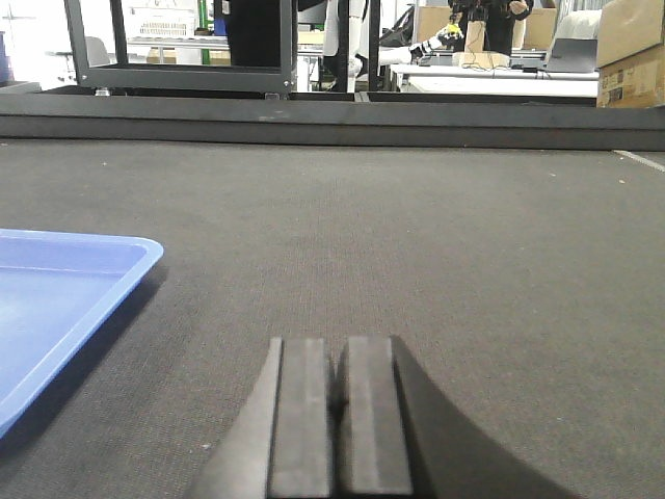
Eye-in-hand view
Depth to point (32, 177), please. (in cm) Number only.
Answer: 77.9
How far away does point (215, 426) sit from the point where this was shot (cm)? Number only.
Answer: 30.3
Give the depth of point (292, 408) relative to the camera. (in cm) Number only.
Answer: 8.8
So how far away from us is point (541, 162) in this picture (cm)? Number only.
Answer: 85.6
